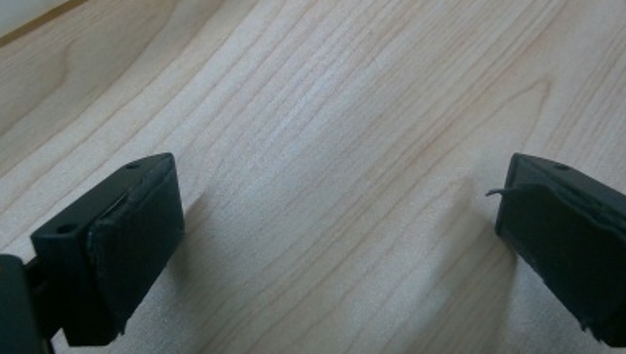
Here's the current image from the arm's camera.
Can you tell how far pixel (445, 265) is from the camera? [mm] 94 mm
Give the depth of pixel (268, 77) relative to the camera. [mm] 118 mm
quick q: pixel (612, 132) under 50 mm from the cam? no
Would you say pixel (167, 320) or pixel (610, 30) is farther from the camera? pixel (610, 30)
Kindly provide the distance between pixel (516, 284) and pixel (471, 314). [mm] 15 mm
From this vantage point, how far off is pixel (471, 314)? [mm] 90 mm
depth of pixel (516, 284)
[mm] 92 mm
